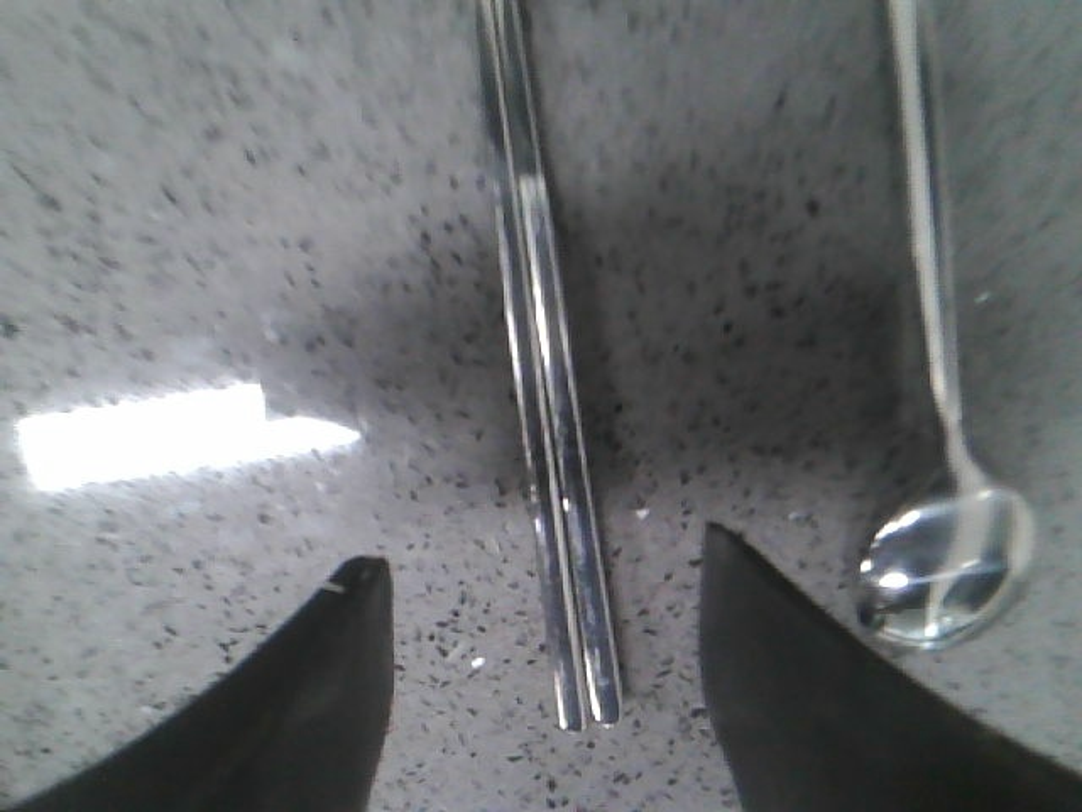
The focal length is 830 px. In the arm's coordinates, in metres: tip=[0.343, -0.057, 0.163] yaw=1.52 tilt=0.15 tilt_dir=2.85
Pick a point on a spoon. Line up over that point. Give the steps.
Spoon: pixel (944, 565)
Going straight down, the gripper lands at: (543, 490)
Offset right in the picture ≈ 0.084 m
Offset up in the picture ≈ -0.021 m
Picture right, in the arm's axes = (cos(yaw), sin(yaw)) = (cos(1.52), sin(1.52)) = (0.051, 0.999)
Picture up, in the arm's axes = (-sin(yaw), cos(yaw)) = (-0.999, 0.051)
Move = offset right × picture right + offset up × picture up = 0.084 × (0.051, 0.999) + (-0.021) × (-0.999, 0.051) = (0.025, 0.083) m
Goal = tip + move = (0.343, -0.057) + (0.025, 0.083) = (0.368, 0.026) m
Length of the move = √(0.025² + 0.083²) = 0.087 m
Lined up before moving (within 0.02 m)? 0.087 ≥ 0.02, so no
